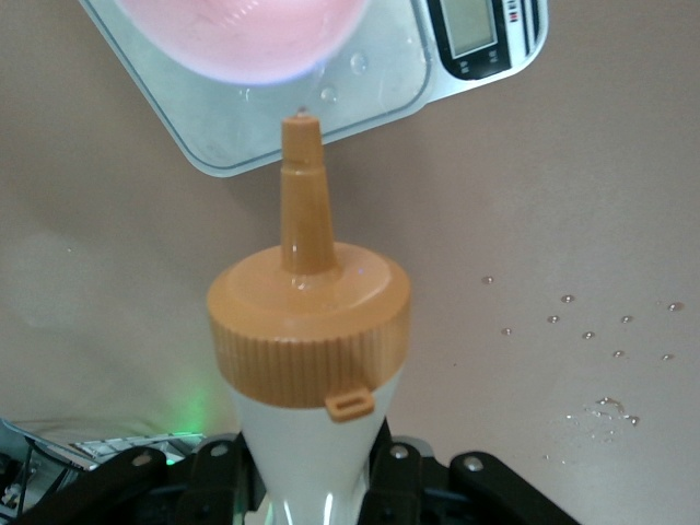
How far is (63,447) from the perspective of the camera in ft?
2.046

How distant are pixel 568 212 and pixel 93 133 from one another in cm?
32.6

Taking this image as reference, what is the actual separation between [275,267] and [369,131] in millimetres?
181

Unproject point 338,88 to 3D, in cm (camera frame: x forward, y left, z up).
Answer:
(21.2, 0.7, 8.9)

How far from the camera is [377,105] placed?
21.7 cm

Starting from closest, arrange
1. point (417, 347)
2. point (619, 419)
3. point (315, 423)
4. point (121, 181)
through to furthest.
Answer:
point (315, 423)
point (121, 181)
point (417, 347)
point (619, 419)

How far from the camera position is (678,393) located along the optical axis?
1.374ft

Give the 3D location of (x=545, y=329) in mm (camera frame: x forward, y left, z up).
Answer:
(372, -170, -58)

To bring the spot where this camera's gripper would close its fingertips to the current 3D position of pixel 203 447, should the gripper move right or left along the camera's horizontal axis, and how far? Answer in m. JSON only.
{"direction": "left", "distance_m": 0.031}

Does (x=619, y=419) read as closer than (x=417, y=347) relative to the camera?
No

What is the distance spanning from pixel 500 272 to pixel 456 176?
0.315 feet

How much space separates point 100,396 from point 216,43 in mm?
477

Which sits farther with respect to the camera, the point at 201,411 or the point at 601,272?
the point at 201,411

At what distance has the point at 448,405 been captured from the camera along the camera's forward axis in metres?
0.465

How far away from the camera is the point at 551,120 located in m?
0.251

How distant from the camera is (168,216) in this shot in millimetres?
320

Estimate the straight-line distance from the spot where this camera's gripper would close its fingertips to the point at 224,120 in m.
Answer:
0.163

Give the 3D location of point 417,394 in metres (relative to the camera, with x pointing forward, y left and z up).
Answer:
(0.455, -0.070, -0.140)

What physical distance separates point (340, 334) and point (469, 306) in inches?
11.45

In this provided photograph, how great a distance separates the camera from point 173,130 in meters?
0.234

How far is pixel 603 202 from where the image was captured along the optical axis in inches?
11.21

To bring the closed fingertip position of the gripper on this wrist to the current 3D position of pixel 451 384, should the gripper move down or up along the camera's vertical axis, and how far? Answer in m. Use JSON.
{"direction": "down", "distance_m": 0.065}

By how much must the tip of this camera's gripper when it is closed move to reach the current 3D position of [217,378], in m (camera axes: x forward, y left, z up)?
(0.303, 0.139, -0.067)

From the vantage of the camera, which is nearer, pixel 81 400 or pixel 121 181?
pixel 121 181

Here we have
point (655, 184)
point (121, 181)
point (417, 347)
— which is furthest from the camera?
point (417, 347)

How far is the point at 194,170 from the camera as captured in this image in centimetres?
29.2

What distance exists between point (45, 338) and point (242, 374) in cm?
46.1
